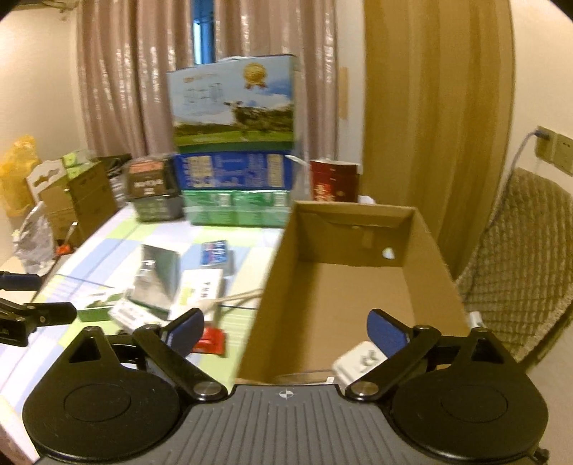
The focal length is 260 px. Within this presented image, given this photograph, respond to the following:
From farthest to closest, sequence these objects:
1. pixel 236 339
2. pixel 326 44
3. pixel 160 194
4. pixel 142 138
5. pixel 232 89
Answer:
pixel 142 138
pixel 326 44
pixel 160 194
pixel 232 89
pixel 236 339

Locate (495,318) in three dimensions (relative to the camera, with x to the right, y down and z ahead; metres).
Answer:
(0.600, 0.199, 0.576)

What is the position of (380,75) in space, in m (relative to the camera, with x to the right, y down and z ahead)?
(0.249, -0.454, 0.566)

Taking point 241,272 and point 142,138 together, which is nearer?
point 241,272

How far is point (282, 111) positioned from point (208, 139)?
17.3cm

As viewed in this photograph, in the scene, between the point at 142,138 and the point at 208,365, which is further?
the point at 142,138

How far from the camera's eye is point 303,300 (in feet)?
1.430

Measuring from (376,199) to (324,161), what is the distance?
0.325 meters

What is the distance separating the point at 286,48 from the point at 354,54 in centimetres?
71.2

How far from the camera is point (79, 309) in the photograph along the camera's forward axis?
377 mm

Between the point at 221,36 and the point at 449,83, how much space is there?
1252 mm

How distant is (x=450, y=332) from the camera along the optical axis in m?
0.246

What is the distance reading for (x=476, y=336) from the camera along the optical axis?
0.071m

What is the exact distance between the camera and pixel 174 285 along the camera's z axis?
457mm

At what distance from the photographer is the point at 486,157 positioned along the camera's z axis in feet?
2.087

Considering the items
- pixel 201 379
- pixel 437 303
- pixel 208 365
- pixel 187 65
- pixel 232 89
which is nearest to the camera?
pixel 201 379

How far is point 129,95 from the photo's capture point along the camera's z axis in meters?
1.309

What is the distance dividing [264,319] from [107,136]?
201.8 centimetres

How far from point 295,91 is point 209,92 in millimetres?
178

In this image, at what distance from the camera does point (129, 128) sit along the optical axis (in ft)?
4.694

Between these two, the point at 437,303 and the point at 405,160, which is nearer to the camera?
the point at 437,303

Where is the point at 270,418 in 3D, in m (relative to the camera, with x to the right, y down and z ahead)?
(-0.003, 0.035, 0.048)

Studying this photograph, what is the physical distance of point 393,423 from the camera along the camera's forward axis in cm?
4.5
